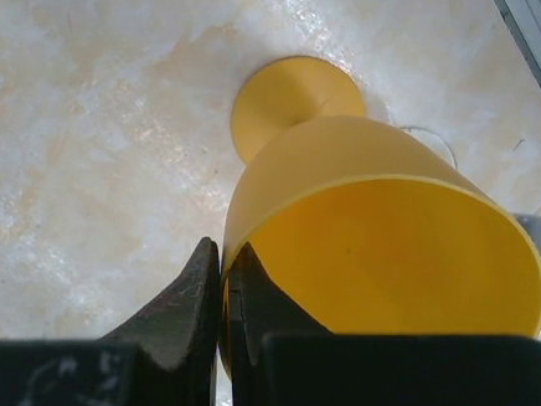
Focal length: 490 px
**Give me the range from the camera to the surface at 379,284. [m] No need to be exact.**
About 0.18 metres.

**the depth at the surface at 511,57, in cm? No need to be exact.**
Roughly 28 centimetres.

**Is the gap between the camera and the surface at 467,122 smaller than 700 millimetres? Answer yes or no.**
Yes.

